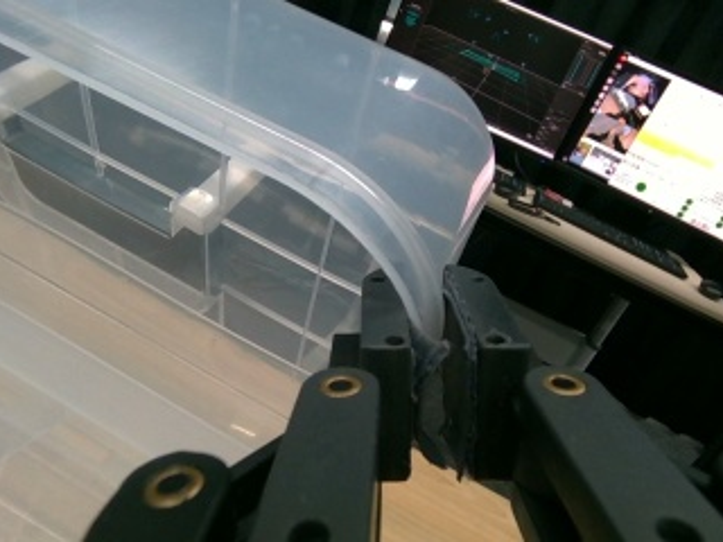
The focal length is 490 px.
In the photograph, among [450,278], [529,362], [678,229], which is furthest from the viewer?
[678,229]

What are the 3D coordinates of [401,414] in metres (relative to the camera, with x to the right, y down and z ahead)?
(0.007, 0.024, 0.081)

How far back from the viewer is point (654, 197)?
1382 mm

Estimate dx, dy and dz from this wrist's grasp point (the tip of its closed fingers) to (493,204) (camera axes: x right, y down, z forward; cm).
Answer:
(28.1, -15.5, 97.0)

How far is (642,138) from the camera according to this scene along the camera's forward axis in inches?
53.17

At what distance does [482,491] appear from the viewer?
17.15 inches

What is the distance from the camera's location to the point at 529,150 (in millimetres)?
1455

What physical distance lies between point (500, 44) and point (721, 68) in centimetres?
71.0

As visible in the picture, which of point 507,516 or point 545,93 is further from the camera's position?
point 545,93

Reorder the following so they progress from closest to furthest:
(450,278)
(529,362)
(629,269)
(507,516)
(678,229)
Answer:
1. (529,362)
2. (450,278)
3. (507,516)
4. (629,269)
5. (678,229)

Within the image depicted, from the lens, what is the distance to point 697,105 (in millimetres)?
1282

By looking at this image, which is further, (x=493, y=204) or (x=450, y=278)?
(x=493, y=204)

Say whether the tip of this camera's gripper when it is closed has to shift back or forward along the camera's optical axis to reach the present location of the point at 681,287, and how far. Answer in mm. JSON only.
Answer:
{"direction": "forward", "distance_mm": 1000}

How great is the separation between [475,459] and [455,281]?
0.04 metres

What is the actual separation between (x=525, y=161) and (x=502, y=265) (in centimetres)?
50.7

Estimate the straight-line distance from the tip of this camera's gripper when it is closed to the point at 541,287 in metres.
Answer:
1.93

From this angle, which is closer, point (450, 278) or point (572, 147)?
point (450, 278)

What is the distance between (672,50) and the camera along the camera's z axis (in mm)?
1472

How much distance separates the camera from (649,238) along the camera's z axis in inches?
59.32

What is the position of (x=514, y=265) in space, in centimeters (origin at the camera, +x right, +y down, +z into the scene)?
(59.7, -2.2, 189.4)

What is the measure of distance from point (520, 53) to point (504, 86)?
3.92 inches

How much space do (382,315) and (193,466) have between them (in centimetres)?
4.3

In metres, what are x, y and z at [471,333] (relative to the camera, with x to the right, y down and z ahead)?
(0.019, 0.010, 0.082)

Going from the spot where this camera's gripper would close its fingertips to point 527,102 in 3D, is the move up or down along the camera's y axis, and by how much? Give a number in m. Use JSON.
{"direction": "up", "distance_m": 0.502}

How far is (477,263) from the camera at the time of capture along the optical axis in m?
1.91

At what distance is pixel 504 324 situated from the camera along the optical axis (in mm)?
84
